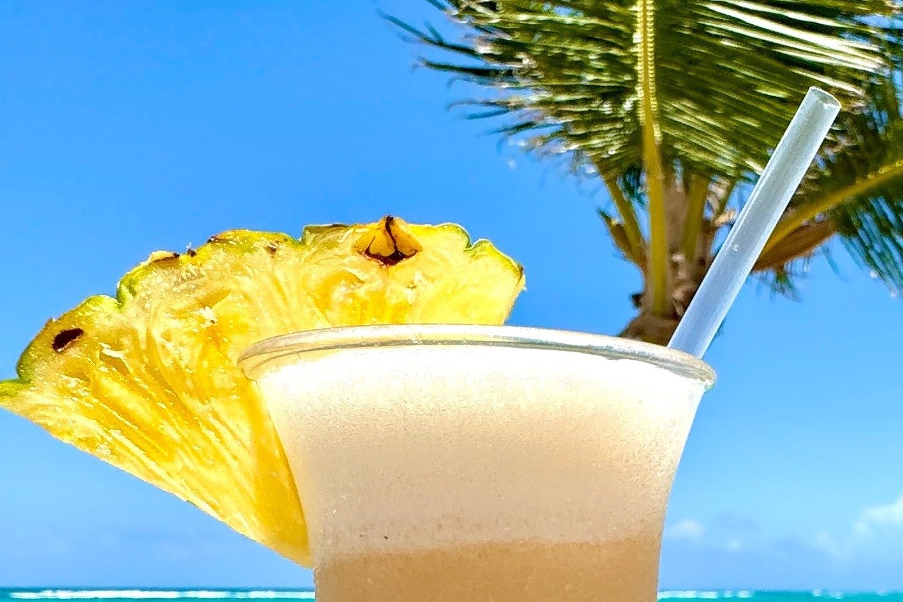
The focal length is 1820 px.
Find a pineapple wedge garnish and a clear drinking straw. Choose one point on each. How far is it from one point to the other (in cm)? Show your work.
Pineapple wedge garnish: at (200, 332), depth ≈ 32.5 cm
Clear drinking straw: at (756, 222), depth ≈ 34.7 cm
Gap across the image ≈ 10.3 cm
Depth gap = 34.7 − 32.5 = 2.2 cm
Total distance = √(gap across the image² + depth gap²) = √(10.3² + 2.2²) = 10.5 cm
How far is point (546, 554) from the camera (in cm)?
30.6
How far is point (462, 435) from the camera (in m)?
0.299
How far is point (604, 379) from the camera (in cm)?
30.3
